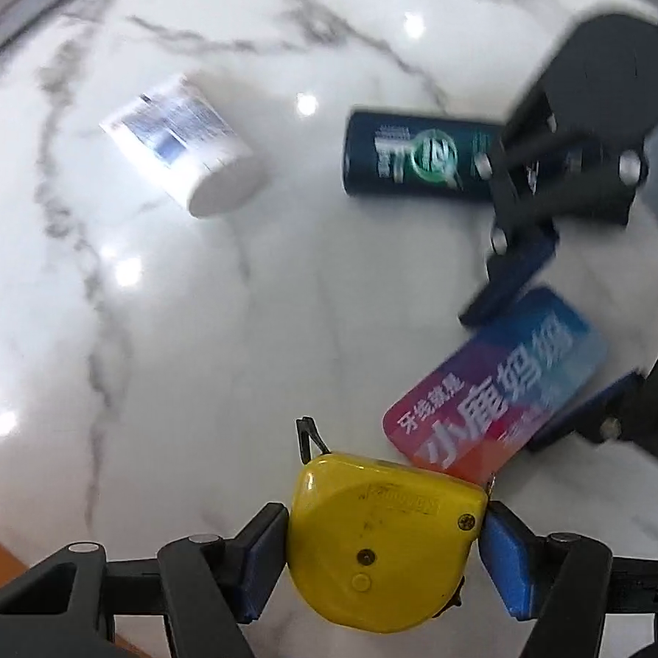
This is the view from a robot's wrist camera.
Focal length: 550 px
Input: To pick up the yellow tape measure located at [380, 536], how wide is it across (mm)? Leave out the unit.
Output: 42
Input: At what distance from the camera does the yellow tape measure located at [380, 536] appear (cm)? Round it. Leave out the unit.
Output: 12
